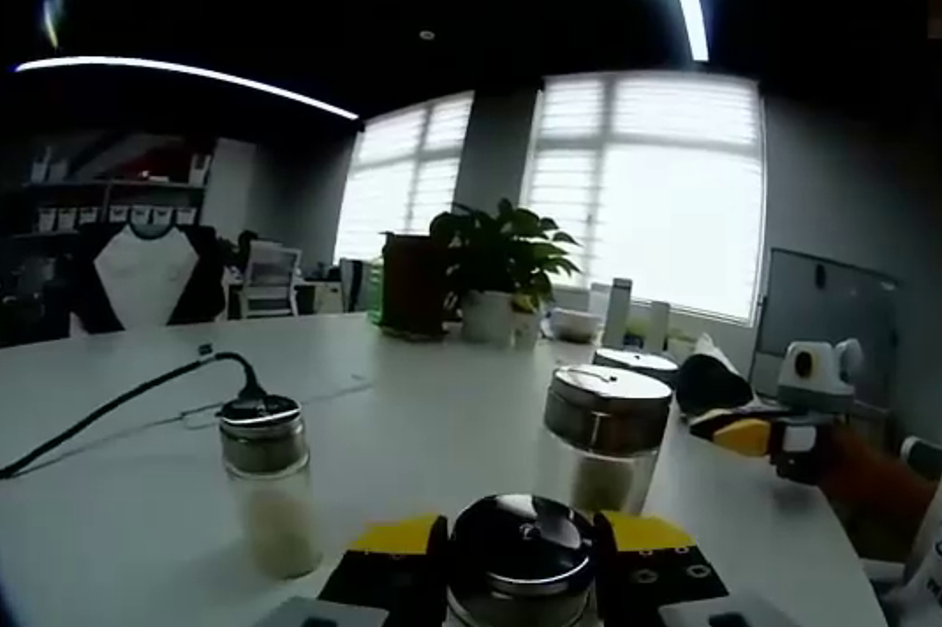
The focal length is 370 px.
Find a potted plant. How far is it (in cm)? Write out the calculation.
Location: (506, 256)
Opposite edges: (448, 282), (566, 252)
Span in the image = sqrt((566 - 448)^2 + (282 - 252)^2) = 122 px
Physical span: about 30.5 cm
Depth = focal length * physical span / span in the image = 370 * 30.5 / 122 = 92.5 cm
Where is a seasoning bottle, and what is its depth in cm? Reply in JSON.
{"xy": [604, 411], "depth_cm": 13.9}
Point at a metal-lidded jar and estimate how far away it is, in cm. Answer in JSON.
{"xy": [259, 428], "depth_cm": 12.6}
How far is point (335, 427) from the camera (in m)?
0.33
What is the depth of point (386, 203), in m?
3.41
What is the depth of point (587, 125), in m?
2.39
